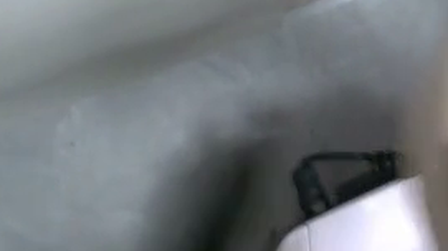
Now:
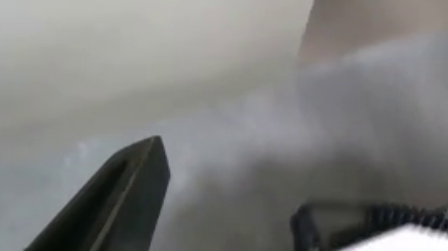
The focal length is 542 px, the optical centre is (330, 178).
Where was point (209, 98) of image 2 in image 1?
[198, 50]
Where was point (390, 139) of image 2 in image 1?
[395, 80]
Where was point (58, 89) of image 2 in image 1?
[31, 54]
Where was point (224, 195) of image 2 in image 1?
[225, 150]
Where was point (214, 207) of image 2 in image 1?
[215, 163]
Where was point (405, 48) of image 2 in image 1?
out of view
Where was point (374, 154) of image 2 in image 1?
[379, 97]
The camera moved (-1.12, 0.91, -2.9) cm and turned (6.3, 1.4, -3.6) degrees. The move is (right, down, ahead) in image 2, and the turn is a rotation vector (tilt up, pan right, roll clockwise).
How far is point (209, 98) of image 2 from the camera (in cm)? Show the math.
Match in image 1: (198, 50)
Lens distortion: small
With the camera's turn undone = (198, 50) rotated by (-6.3, -1.4, 3.6) degrees = (193, 103)
Parallax in x = 193 − 209 = -16 px
Pixels from centre = 193 − 330 = -137 px
Depth = (focal length × move right − pixels from centre × move ahead) ÷ parallax = (542 × (-1.12) − (-137) × (-2.9)) ÷ (-16) = (-607.04 − 397.3) ÷ (-16) = -1004.34 ÷ (-16) = 62.8 cm
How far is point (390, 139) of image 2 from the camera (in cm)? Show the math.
Match in image 1: (395, 80)
Lens distortion: small
With the camera's turn undone = (395, 80) rotated by (-6.3, -1.4, 3.6) degrees = (385, 145)
Parallax in y = 145 − 139 = 6 px, too small to triangulate
Estimated depth ≈ 80.6 cm
